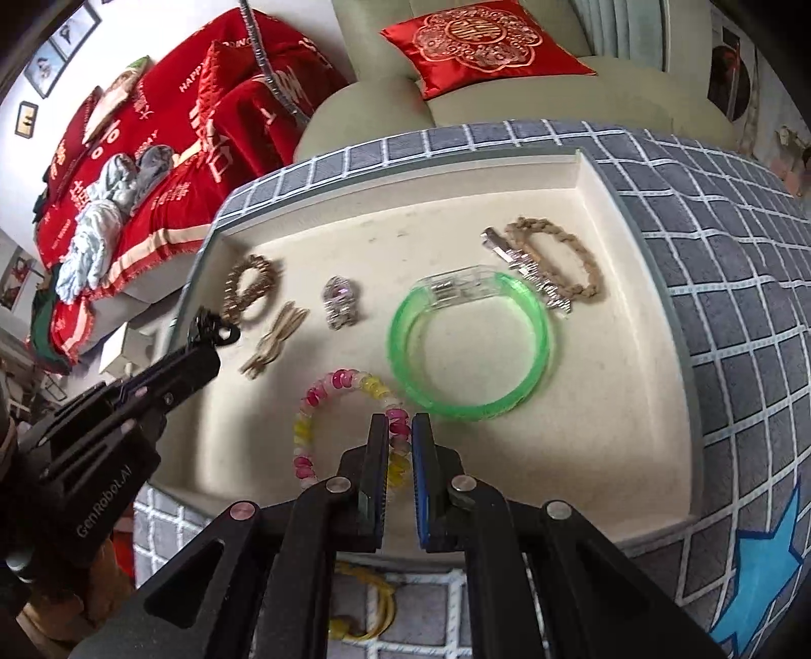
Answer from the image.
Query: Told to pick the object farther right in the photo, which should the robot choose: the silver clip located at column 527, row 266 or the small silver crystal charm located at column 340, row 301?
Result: The silver clip
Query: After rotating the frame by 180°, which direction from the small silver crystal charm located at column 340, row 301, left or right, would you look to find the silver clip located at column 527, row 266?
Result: Left
